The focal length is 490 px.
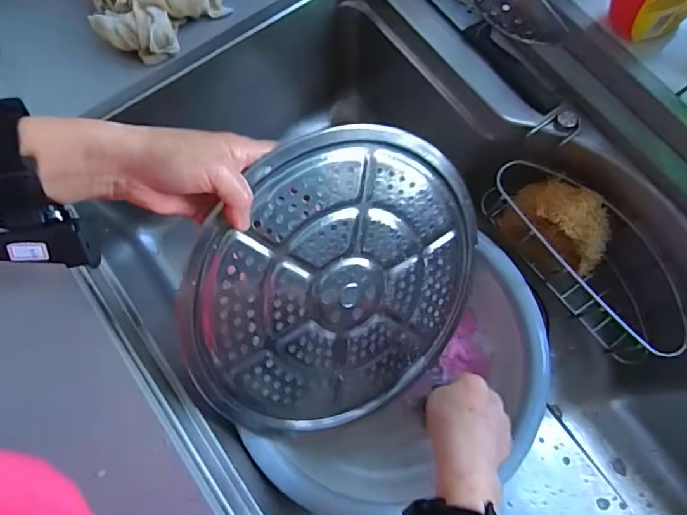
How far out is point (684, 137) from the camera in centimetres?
43.0

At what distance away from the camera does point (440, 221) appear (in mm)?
469

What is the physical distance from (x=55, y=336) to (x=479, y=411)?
34.2cm

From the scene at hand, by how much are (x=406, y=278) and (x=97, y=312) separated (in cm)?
27.3

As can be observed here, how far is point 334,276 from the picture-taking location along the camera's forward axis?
43.3 cm

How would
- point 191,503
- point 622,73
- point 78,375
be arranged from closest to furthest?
point 191,503 → point 78,375 → point 622,73

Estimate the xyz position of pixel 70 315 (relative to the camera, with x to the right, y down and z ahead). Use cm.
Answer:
(-22.2, 4.7, 40.0)

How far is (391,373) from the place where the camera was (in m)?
0.508

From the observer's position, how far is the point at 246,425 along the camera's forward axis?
442 mm

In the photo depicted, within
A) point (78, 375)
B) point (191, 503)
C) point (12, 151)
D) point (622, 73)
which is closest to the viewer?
point (12, 151)

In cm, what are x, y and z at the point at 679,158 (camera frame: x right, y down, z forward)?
(29.5, -8.7, 43.4)

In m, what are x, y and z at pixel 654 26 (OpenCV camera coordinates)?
(0.262, -0.194, 0.417)

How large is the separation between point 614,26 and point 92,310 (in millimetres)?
511

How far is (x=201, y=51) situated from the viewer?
48.2 centimetres

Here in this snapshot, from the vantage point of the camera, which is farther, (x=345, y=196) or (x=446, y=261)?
(x=446, y=261)

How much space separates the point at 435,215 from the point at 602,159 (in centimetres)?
16.3

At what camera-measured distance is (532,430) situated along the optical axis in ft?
1.560

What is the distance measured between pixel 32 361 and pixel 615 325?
0.540 meters

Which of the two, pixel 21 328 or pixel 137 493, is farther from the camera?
pixel 21 328

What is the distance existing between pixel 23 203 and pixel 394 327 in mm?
326

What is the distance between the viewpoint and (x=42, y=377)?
387 millimetres

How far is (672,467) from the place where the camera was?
0.549 metres

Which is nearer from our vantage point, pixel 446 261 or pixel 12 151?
pixel 12 151
